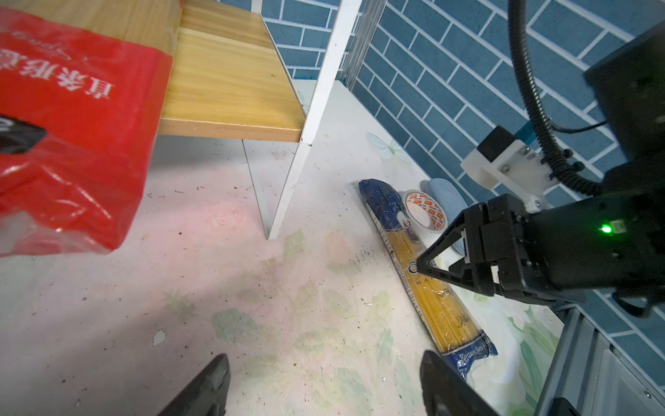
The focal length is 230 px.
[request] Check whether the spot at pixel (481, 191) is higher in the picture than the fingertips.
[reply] Yes.
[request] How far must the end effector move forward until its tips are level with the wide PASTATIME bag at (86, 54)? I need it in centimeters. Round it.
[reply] It's 7 cm.
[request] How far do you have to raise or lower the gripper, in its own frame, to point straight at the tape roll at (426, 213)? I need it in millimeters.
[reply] In the tool frame, the vertical correction needed to align with the tape roll at (426, 213) is 92 mm down.
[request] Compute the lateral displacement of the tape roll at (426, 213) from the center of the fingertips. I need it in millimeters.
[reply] For the tape roll at (426, 213): 186 mm to the right.
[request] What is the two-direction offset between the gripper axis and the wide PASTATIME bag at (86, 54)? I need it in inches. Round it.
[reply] In the end effector's frame, pointing the fingers straight at the wide PASTATIME bag at (86, 54) calls for a shift of 5 in to the left and 4 in up.
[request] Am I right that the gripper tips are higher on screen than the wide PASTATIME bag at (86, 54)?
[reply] No.
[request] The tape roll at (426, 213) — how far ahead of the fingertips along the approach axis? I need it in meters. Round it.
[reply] Estimated 0.33 m.
